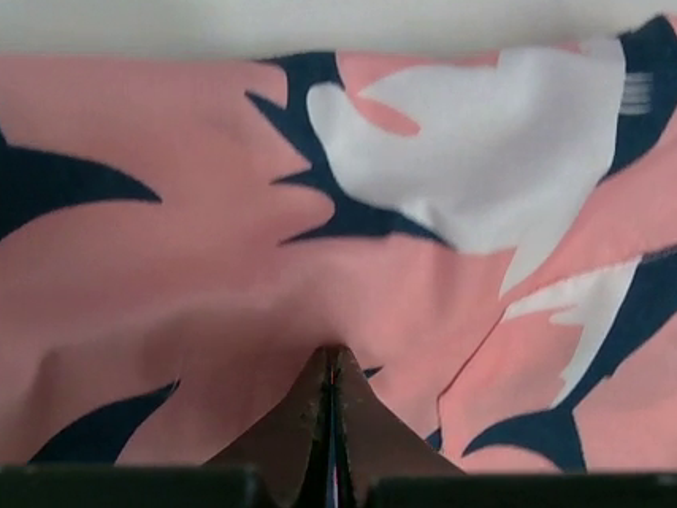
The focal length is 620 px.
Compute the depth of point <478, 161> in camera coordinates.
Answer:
Point <478, 161> sits about 0.151 meters away.
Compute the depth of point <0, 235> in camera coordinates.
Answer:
Point <0, 235> sits about 0.126 meters away.
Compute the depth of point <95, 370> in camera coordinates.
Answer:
Point <95, 370> sits about 0.129 meters away.
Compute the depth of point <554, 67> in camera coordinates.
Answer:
Point <554, 67> sits about 0.156 meters away.
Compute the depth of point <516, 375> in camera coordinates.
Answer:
Point <516, 375> sits about 0.160 meters away.
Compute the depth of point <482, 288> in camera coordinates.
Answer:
Point <482, 288> sits about 0.152 meters away.
